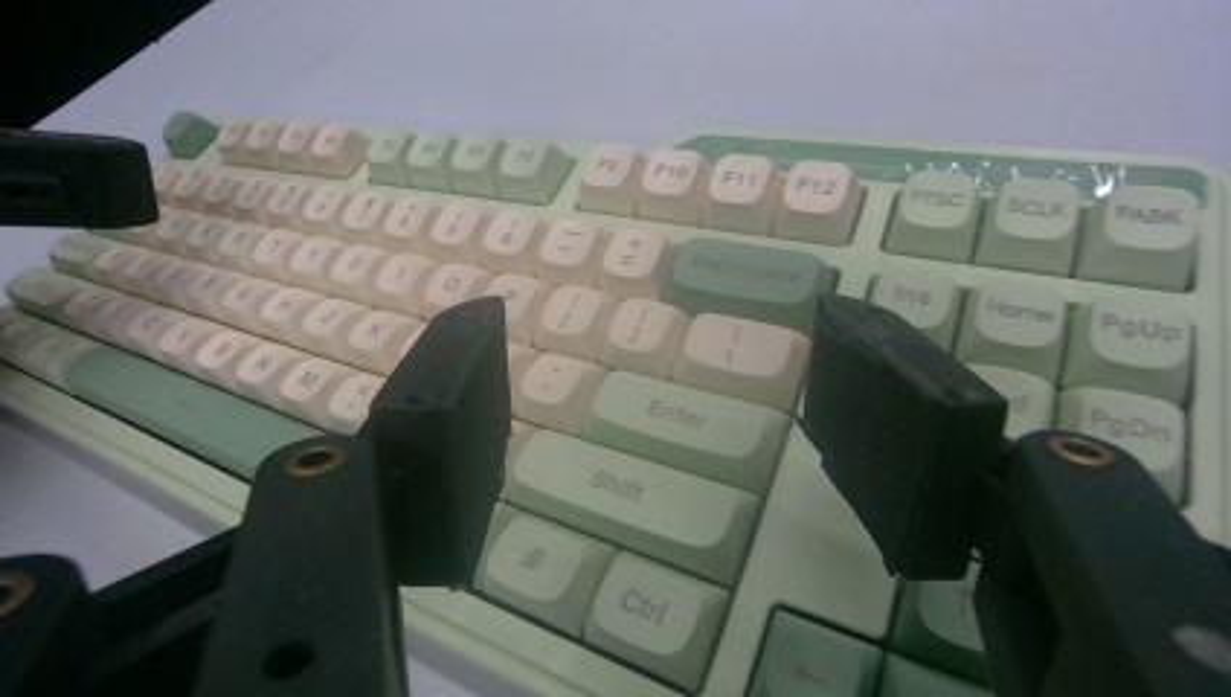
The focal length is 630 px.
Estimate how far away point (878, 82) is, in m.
0.230
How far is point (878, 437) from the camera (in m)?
0.083
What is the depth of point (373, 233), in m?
0.193
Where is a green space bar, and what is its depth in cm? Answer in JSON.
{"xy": [219, 428], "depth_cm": 16.4}
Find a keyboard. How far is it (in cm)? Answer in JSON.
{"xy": [210, 329], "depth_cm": 18.9}
